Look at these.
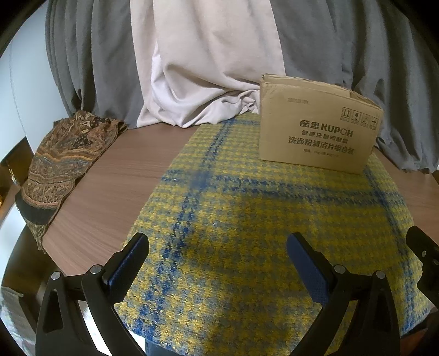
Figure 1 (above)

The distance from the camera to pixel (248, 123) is 451 millimeters.
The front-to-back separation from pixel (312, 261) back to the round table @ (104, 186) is 250 millimeters.
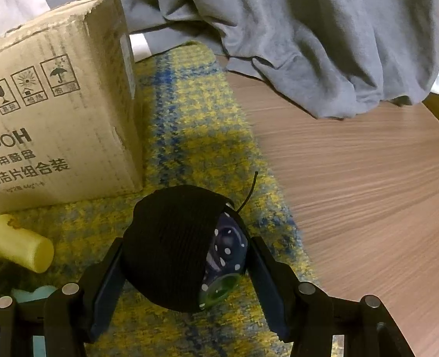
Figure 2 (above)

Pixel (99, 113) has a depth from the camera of 121 millimeters.
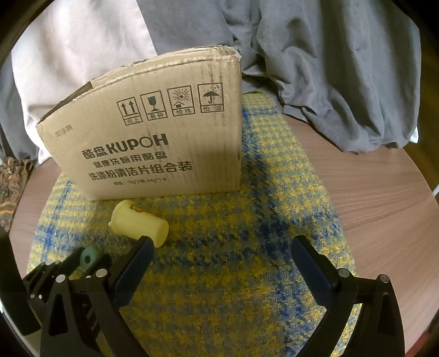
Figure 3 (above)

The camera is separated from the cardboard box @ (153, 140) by 131 millimeters.
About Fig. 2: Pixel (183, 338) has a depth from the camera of 125 millimeters.
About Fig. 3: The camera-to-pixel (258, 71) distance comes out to 326 millimeters.
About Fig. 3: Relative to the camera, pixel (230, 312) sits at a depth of 119 millimeters.
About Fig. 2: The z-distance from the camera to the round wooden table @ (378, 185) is 213 millimeters.
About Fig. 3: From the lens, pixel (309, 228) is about 164 millimeters away.
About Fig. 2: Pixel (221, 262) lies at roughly 88 millimeters from the camera.
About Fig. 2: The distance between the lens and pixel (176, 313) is 136 millimeters.
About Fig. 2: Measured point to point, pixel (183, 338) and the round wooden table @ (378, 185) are 228 millimeters apart.
